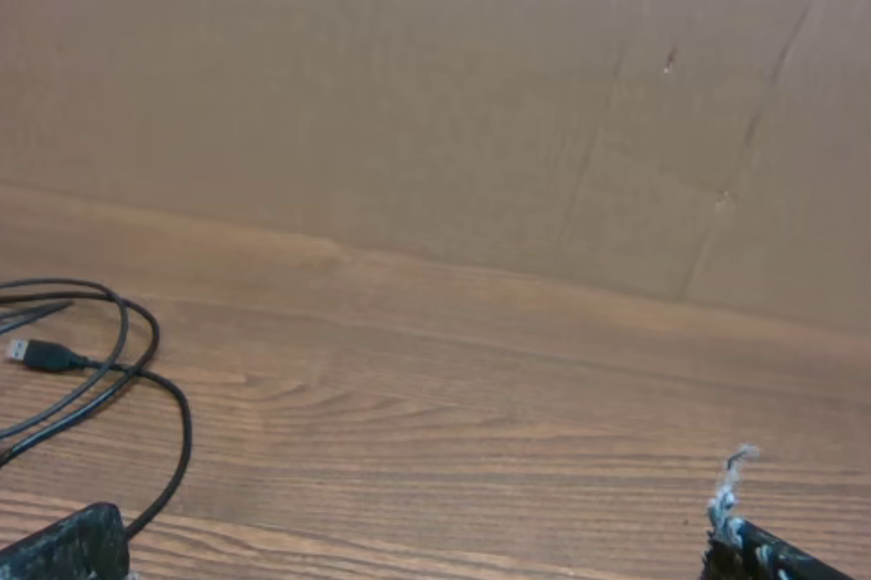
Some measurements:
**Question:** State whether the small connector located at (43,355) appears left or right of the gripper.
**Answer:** That's left.

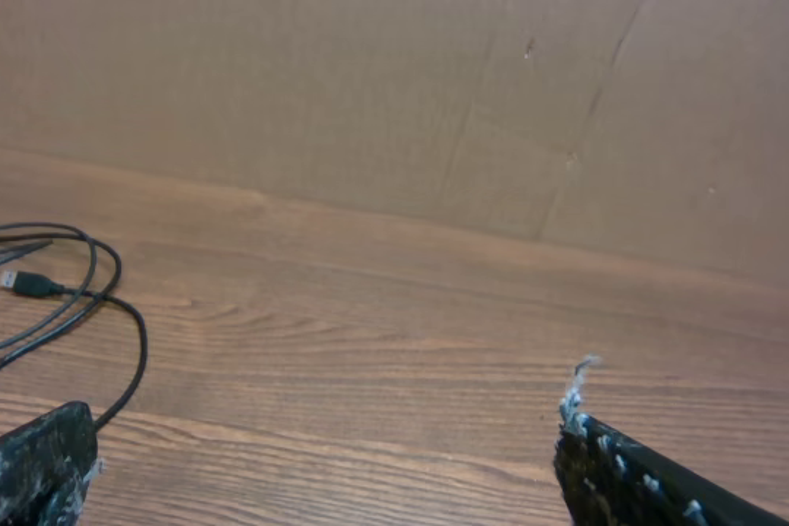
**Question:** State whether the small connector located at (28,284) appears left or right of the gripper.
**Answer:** That's left.

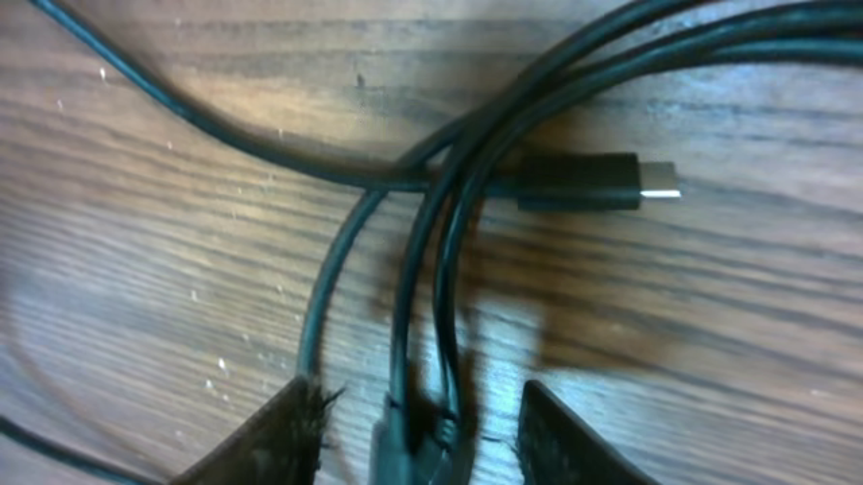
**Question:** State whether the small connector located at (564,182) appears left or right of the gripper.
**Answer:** That's right.

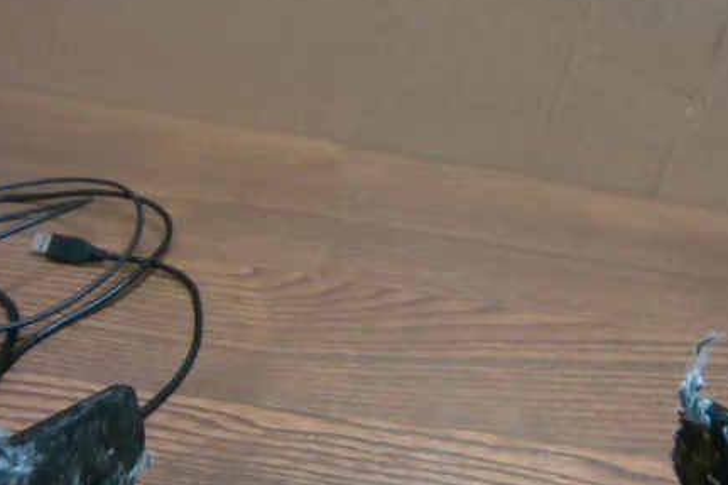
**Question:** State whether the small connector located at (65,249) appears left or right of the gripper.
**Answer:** That's left.

